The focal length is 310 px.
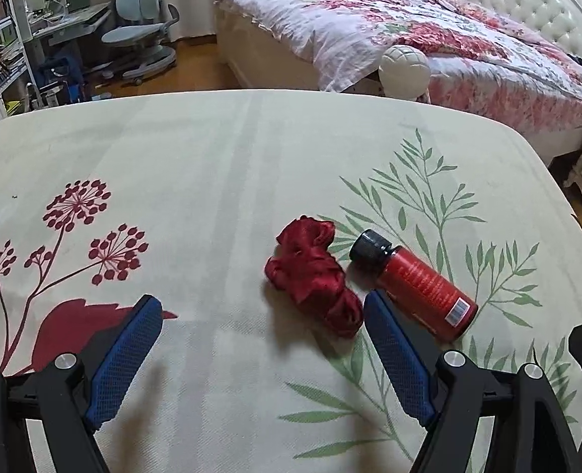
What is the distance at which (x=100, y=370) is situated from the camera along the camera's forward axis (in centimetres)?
6.7

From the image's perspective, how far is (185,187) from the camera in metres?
0.196

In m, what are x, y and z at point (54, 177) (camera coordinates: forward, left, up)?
(0.200, 0.197, 0.047)

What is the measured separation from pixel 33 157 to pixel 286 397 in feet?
1.000

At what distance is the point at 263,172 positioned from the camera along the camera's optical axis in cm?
20.9

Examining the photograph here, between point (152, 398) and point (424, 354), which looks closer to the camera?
point (424, 354)

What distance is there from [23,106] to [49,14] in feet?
2.780

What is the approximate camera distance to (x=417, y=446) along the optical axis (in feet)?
0.344

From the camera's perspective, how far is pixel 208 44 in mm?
2260

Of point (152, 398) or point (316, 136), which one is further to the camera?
point (316, 136)

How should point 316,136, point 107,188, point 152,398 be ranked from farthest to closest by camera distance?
point 316,136 → point 107,188 → point 152,398

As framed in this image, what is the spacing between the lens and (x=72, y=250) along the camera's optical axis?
0.158 meters

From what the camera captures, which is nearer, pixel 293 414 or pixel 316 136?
pixel 293 414

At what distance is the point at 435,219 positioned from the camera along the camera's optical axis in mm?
190

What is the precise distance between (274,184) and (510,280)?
17.1 cm

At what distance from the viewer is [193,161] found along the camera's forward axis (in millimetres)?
214

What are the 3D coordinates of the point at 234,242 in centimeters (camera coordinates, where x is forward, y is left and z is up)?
(17.0, 3.1, -0.3)

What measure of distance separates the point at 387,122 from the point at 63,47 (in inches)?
93.89

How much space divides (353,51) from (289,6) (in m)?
0.413

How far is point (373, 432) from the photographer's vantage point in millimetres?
110

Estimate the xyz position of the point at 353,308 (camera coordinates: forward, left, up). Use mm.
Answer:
(124, -26, -30)

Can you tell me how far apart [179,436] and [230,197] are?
0.462 feet

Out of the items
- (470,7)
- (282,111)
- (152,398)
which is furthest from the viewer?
(470,7)
